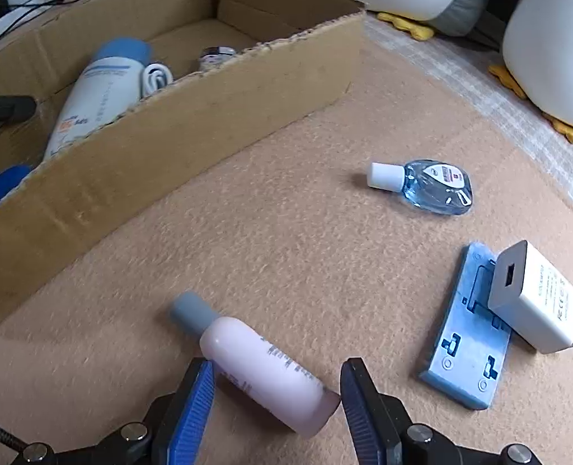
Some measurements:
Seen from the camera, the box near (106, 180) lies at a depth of 4.8 in.
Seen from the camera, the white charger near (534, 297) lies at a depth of 4.6 in.
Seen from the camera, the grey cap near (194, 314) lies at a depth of 5.0 in.
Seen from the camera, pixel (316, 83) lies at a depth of 6.8 in.
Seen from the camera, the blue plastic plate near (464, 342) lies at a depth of 5.1 in.
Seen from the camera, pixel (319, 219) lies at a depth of 6.4 in.
